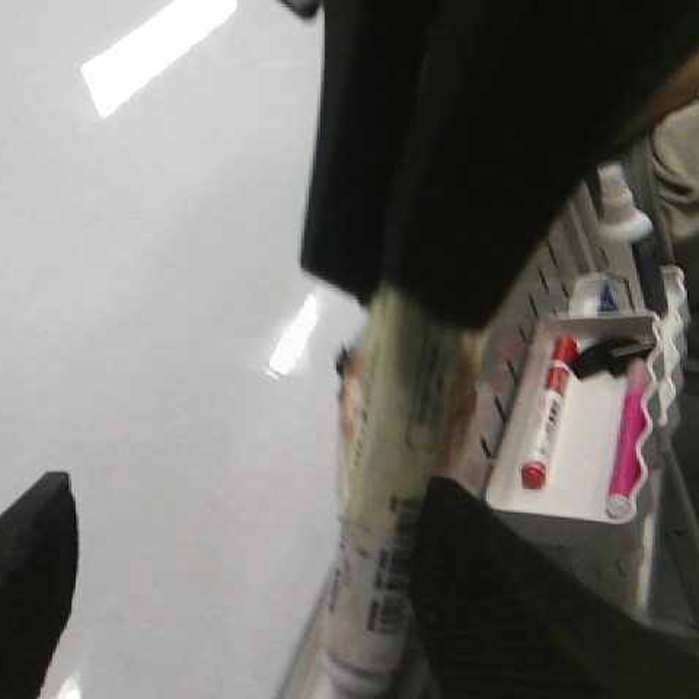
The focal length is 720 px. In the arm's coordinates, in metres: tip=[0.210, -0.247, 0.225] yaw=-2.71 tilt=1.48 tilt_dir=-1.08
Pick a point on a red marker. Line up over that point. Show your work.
Red marker: at (549, 415)
Spot straight below the gripper: (331, 643)
Gap right in the image ≈ 0.087 m
Gap up in the image ≈ 0.330 m
Image right, in the arm's axes = (cos(yaw), sin(yaw)) = (cos(-2.71), sin(-2.71)) = (-0.908, -0.418)
Image up, in the arm's axes = (-sin(yaw), cos(yaw)) = (0.418, -0.908)
Move = gap right × image right + gap up × image up = 0.087 × (-0.908, -0.418) + 0.330 × (0.418, -0.908) = (0.059, -0.336) m
Goal = tip + move = (0.210, -0.247) + (0.059, -0.336) = (0.269, -0.583) m
Length of the move = √(0.059² + (-0.336)²) = 0.341 m
Lined up before moving (within 0.02 m)? 0.341 ≥ 0.02, so no
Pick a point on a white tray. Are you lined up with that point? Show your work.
White tray: at (508, 474)
Spot straight below the gripper: (331, 643)
Gap right in the image ≈ 0.045 m
Gap up in the image ≈ 0.286 m
Image right, in the arm's axes = (cos(yaw), sin(yaw)) = (cos(-2.71), sin(-2.71)) = (-0.908, -0.418)
Image up, in the arm's axes = (-sin(yaw), cos(yaw)) = (0.418, -0.908)
Move = gap right × image right + gap up × image up = 0.045 × (-0.908, -0.418) + 0.286 × (0.418, -0.908) = (0.079, -0.278) m
Goal = tip + move = (0.210, -0.247) + (0.079, -0.278) = (0.289, -0.525) m
Length of the move = √(0.079² + (-0.278)²) = 0.289 m
Lined up (within 0.02 m)? 0.289 ≥ 0.02, so no
